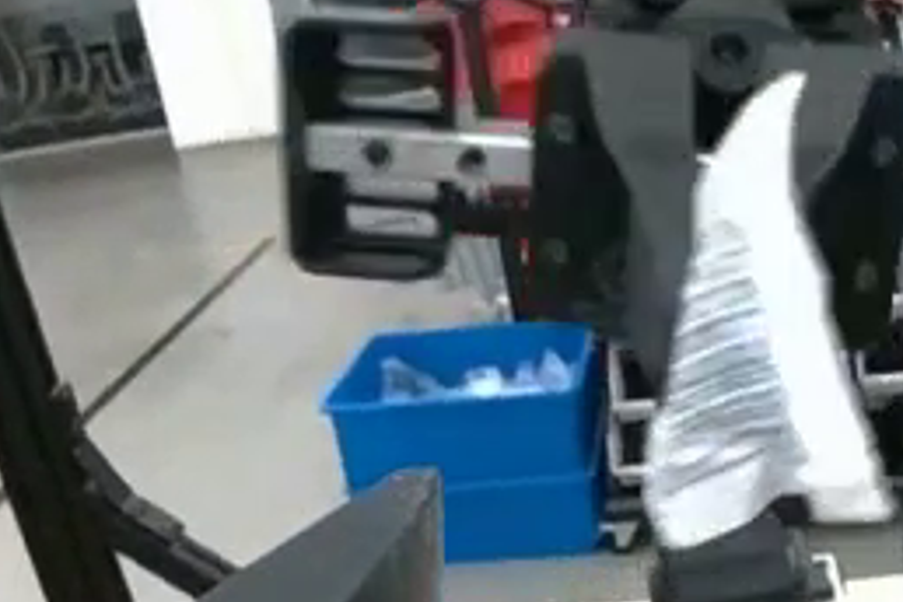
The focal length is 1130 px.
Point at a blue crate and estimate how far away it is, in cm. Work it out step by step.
Position in the image: (481, 435)
Edge pixels: (335, 420), (589, 398)
Size in the image = √((589 − 335)² + (420 − 398)²) = 255 px
Real size ≈ 55.1 cm
Depth = focal length × real size / size in the image = 1130 × 55.1 / 255 = 244.2 cm
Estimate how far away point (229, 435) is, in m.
3.261
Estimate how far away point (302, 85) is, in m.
0.241
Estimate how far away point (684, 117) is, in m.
0.209
